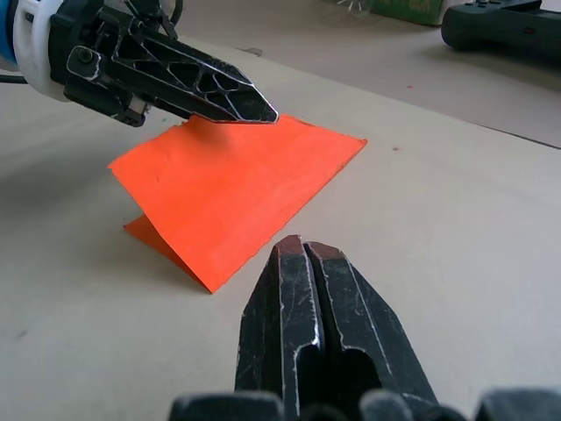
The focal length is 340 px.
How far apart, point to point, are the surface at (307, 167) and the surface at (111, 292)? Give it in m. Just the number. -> 0.123
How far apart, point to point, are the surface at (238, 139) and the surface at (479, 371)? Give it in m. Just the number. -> 0.154
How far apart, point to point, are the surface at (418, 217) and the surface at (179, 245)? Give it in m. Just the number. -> 0.119
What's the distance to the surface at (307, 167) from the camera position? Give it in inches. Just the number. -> 8.1
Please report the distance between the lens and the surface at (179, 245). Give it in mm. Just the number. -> 159
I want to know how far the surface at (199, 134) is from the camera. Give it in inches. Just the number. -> 7.1
